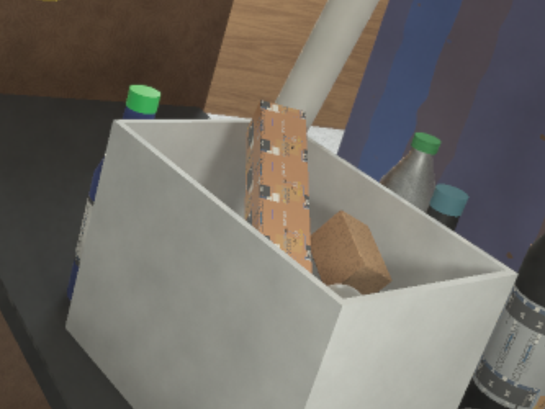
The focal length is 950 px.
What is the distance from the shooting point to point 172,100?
1593 millimetres

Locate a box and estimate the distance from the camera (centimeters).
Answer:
(279, 179), 80.4 centimeters

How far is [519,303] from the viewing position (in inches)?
36.21

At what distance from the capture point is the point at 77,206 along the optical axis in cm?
115.6

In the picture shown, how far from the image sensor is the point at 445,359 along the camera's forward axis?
2.518 feet

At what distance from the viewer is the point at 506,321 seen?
0.933 m

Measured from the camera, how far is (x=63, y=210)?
1136 millimetres

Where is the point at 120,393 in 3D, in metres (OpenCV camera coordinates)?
(-0.136, 0.170, 0.848)

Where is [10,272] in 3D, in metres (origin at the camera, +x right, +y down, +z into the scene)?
(-0.273, 0.071, 0.976)

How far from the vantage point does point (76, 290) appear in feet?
2.927

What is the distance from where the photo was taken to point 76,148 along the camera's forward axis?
4.323 ft
